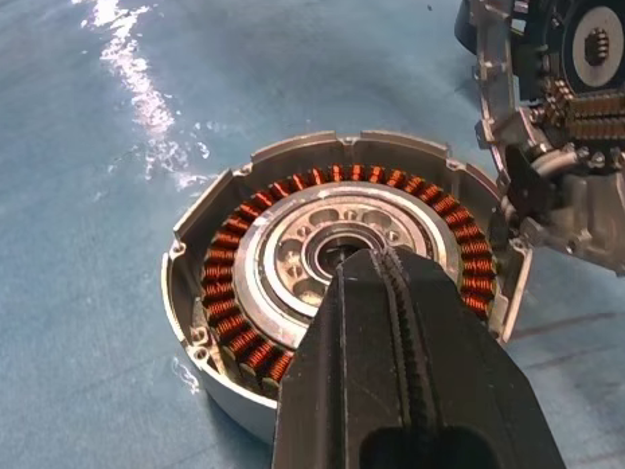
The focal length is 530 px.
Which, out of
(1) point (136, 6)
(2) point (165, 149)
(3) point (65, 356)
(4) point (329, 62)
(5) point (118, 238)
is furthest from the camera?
(1) point (136, 6)

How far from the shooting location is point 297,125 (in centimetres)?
23.1

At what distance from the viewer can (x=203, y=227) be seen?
15.8 cm

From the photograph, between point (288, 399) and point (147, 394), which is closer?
point (288, 399)

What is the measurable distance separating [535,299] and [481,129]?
0.054 meters

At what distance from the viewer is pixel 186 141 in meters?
0.231

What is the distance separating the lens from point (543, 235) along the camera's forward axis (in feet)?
0.425

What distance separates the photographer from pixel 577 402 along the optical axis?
0.140 m

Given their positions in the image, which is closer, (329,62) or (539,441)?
(539,441)

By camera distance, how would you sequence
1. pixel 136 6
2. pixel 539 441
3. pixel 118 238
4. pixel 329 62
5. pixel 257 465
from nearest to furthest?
1. pixel 539 441
2. pixel 257 465
3. pixel 118 238
4. pixel 329 62
5. pixel 136 6

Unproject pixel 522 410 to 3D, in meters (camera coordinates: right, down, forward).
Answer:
(0.025, 0.021, 0.063)

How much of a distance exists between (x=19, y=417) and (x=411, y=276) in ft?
0.427

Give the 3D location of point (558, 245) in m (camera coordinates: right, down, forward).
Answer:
(0.058, 0.003, 0.125)

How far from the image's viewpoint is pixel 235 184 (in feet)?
0.547

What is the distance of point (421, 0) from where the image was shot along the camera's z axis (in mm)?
291

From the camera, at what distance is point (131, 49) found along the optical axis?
29.2 centimetres

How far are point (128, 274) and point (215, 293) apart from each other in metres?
0.057

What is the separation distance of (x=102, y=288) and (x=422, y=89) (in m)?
0.158

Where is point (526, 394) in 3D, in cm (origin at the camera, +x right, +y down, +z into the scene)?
(2.6, 2.0, 6.6)

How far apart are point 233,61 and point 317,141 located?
0.120 m

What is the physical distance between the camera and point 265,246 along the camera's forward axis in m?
0.151

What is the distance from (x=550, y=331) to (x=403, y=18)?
0.635ft

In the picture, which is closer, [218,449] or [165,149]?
[218,449]
